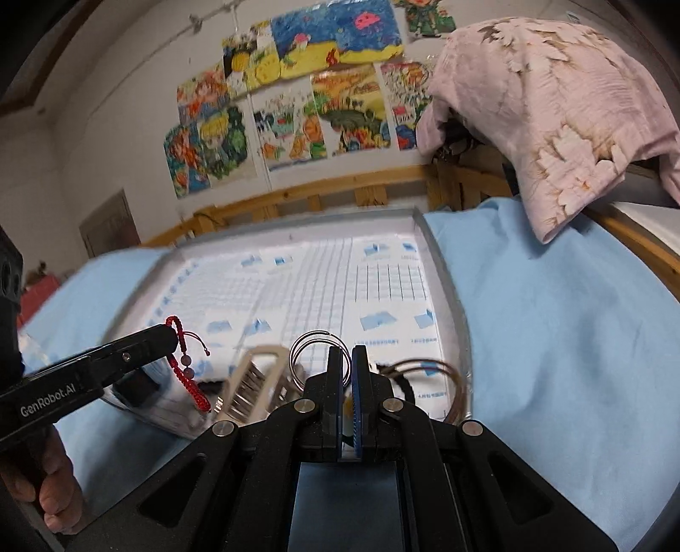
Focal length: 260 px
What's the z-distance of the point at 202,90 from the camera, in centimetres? 81.3
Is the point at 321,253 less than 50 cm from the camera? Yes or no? yes
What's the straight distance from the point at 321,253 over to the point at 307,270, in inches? 1.3
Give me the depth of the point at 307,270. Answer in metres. 0.265
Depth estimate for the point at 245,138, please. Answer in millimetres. 931
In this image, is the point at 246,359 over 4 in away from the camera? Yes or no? yes
